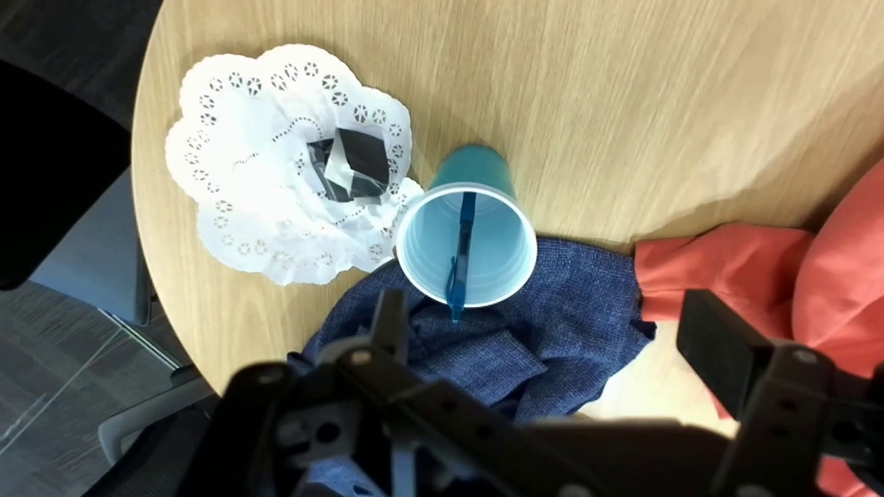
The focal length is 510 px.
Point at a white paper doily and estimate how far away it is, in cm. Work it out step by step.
Location: (265, 104)
Edges: (275, 47), (309, 282)
Apparent size = √((309 − 275)² + (282 − 47)²) = 237 px
Actual size ≈ 19.9 cm
Depth = focal length × actual size / apparent size = 510 × 19.9 / 237 = 42.8 cm
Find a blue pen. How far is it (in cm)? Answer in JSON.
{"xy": [456, 295], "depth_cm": 36.8}
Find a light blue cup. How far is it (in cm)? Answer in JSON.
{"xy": [474, 171], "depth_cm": 36.3}
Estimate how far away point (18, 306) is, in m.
1.44
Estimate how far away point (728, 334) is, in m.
0.13
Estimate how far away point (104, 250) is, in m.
0.80
